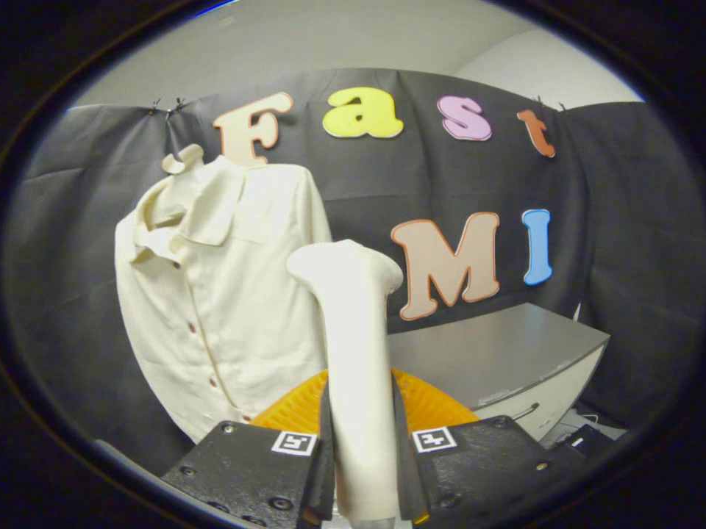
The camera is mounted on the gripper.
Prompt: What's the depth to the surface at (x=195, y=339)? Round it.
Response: Approx. 27 centimetres.

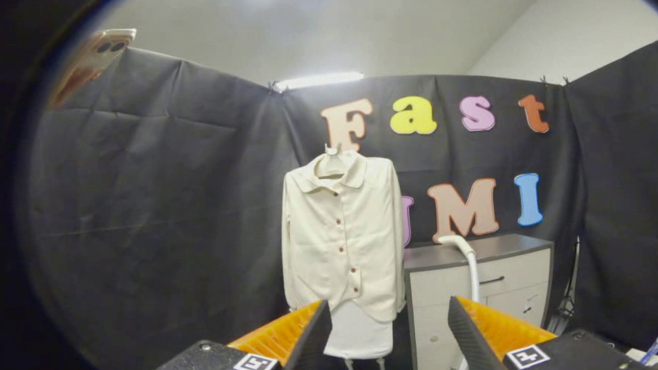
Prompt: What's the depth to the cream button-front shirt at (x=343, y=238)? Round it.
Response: Approx. 76 centimetres.

